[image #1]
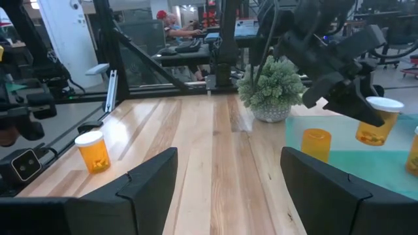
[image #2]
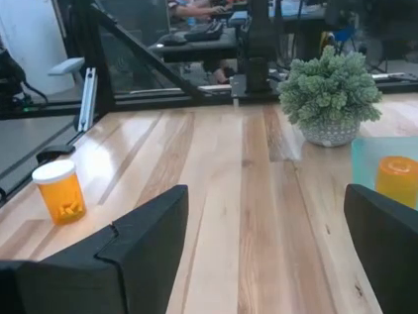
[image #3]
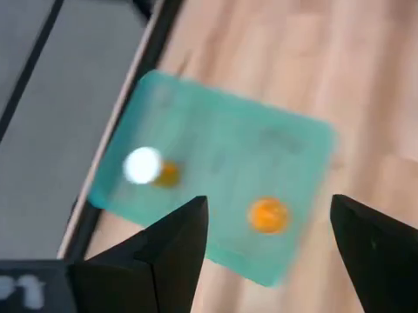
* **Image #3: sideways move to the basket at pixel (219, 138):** Left: 5 cm.
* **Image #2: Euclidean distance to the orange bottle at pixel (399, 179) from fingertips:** 25 cm.
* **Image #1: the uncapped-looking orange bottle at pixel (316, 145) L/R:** Right.
